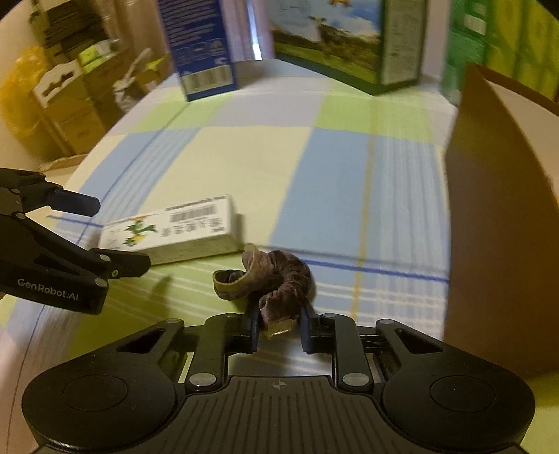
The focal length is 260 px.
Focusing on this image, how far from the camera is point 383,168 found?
0.233m

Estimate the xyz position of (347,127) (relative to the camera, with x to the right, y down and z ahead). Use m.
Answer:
(0.080, -0.133, 0.276)

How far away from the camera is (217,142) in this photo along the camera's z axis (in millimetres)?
284

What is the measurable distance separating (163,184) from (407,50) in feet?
1.267

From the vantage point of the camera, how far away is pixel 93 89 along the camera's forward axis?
0.660 m

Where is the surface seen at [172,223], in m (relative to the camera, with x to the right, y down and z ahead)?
(-0.080, -0.014, 0.187)

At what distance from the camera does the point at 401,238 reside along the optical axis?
0.618 ft

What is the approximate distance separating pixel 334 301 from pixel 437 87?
0.436 m

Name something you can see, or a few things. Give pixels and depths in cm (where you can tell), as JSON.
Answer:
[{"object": "scrunchie", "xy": [276, 282], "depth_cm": 12.6}, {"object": "medicine box", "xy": [174, 231], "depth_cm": 18.3}, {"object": "brown storage box", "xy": [503, 209]}]

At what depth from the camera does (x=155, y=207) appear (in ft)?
0.774

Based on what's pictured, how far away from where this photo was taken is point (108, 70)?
0.706 metres

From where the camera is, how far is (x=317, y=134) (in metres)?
0.272

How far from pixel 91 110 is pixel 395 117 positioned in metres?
0.993

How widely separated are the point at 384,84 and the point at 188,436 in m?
0.419

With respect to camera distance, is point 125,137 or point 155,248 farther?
point 125,137

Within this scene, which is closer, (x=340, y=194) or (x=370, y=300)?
(x=370, y=300)

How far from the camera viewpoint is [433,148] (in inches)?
9.70

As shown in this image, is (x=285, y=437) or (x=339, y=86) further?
(x=339, y=86)
